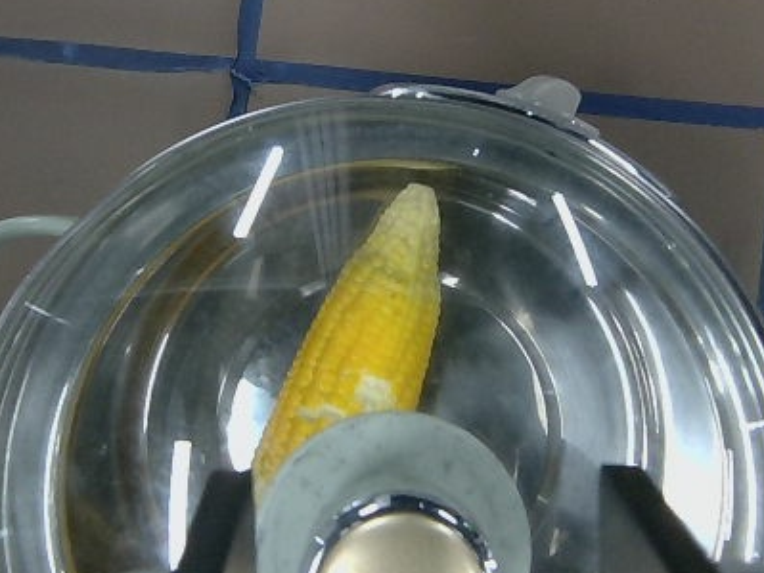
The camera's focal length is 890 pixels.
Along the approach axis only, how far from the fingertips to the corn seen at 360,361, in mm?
roughly 137 millimetres
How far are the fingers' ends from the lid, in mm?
roughly 197 millimetres
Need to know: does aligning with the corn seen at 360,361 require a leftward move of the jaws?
yes
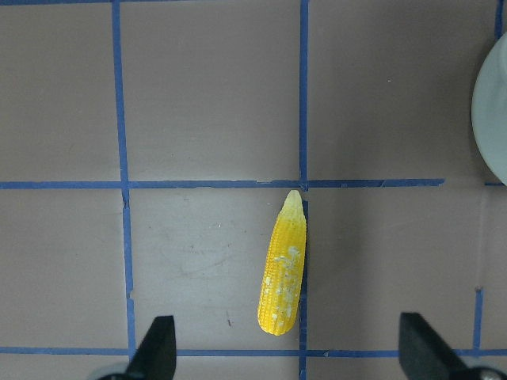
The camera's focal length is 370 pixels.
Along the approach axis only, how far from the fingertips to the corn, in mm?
roughly 286 millimetres
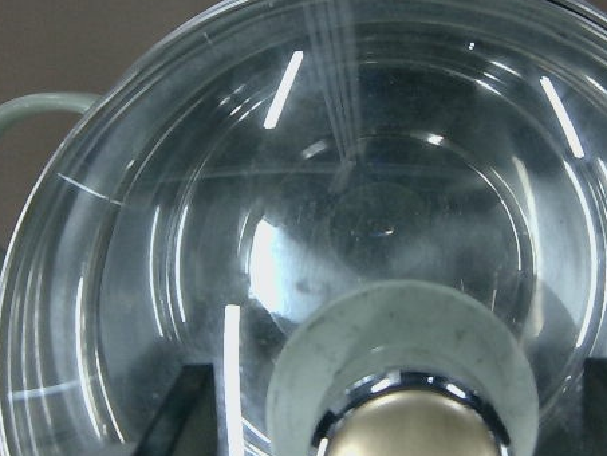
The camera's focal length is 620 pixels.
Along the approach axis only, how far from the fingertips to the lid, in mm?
roughly 132 millimetres
